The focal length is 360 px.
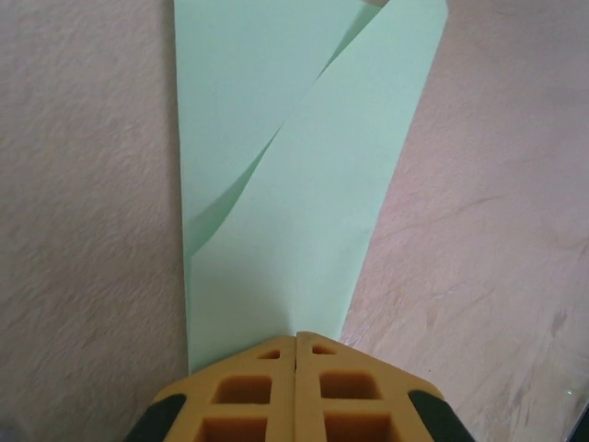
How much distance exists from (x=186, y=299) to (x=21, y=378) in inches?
1.20

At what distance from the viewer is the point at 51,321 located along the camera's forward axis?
63 mm

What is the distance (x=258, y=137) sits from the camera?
8.0 centimetres

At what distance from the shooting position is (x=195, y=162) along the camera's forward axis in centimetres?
7.3

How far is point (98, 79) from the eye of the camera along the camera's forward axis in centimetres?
6.2

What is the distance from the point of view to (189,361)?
79 mm

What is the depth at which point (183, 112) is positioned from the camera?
2.80 inches

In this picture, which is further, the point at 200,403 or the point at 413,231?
the point at 413,231

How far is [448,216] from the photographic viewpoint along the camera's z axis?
0.132m

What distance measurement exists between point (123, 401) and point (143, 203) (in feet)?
0.133

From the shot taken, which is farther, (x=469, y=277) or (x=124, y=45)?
(x=469, y=277)

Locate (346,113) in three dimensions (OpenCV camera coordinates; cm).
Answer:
(1.5, -2.7, 9.3)

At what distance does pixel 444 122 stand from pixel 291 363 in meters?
0.095

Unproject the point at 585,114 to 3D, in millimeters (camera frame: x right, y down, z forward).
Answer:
(165, -58, 198)

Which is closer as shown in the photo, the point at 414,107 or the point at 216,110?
the point at 216,110

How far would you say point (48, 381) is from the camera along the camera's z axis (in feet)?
0.210
